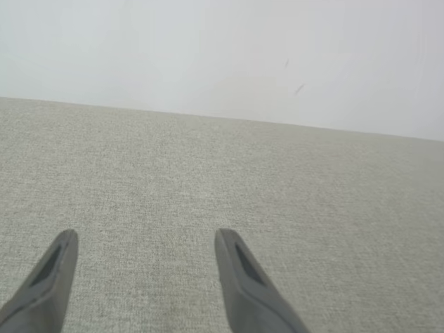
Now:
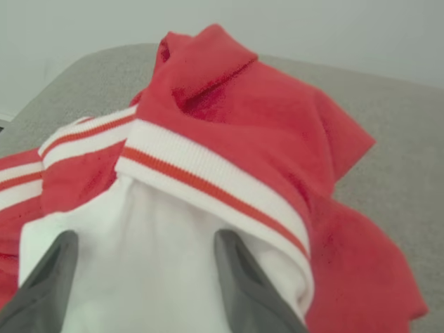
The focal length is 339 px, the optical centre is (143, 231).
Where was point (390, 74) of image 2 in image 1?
[105, 97]
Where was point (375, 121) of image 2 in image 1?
[34, 109]
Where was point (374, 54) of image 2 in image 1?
[88, 83]
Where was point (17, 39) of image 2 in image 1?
out of view
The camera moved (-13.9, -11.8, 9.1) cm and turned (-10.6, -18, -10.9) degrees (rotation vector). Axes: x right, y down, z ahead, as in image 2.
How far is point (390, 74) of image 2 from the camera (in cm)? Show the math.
In image 1: (105, 97)
Lens distortion: too large to triangulate
Depth ~ 38.6 cm
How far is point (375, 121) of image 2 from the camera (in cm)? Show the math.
In image 1: (34, 109)
Lens distortion: too large to triangulate
Depth ~ 23.7 cm
